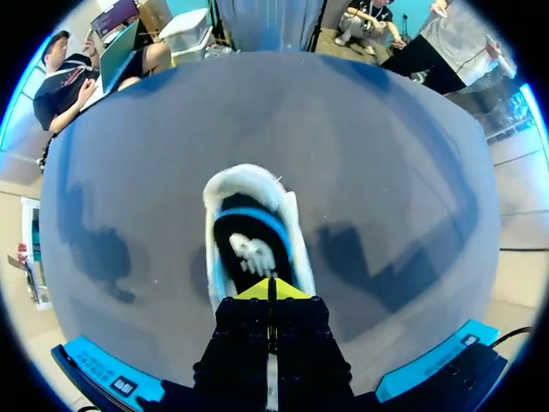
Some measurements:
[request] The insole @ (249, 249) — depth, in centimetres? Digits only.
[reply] 13.1
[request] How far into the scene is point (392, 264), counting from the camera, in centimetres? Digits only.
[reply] 21.3
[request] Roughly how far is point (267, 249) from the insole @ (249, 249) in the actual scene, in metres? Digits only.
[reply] 0.014
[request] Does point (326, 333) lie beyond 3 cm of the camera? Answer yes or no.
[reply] Yes.
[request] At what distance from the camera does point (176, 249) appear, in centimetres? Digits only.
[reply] 21.3
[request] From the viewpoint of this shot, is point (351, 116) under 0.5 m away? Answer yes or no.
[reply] Yes.
